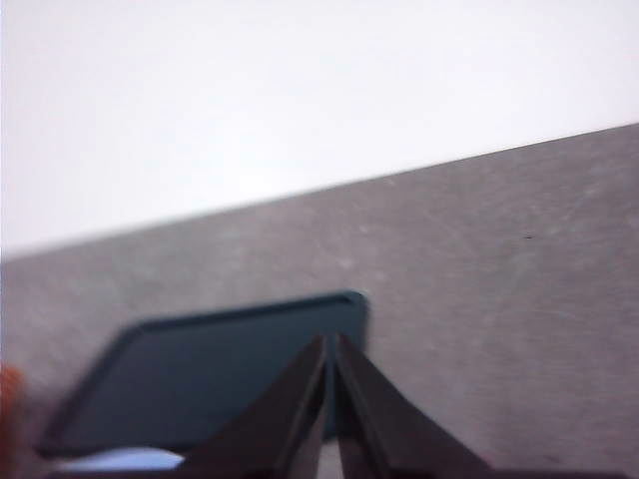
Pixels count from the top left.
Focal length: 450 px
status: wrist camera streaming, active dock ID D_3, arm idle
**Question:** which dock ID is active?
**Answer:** D_3

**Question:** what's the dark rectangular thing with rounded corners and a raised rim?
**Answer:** It looks like a shallow tray.

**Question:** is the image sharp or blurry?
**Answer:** It's blurry, with soft edges across most of the frame.

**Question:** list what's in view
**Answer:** dark tray, speckled grey surface, white background, dark gripper tips, pale object, partial orange-brown object

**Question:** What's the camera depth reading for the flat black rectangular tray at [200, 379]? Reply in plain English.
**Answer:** In this image, the depth of the flat black rectangular tray at [200, 379] is roughly 366 mm.

